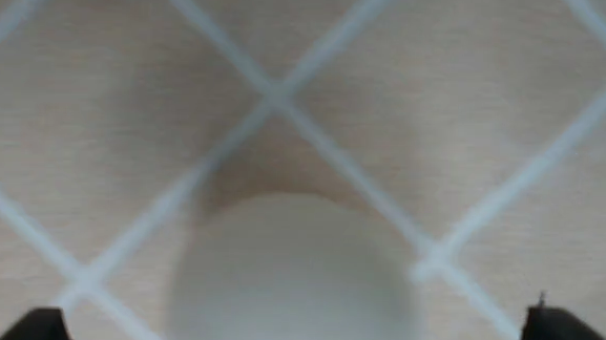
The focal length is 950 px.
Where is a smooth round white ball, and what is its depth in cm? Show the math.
Position in the image: (294, 321)
Edge pixels: (167, 326), (421, 326)
Apparent size = 421 - 167 = 254 px
True size ~ 3.7 cm
Distance from the camera = focal length * true size / apparent size = 950 * 3.7 / 254 = 13.8 cm
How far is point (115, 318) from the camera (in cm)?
16.2
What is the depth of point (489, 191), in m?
0.160
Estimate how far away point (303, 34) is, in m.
0.154
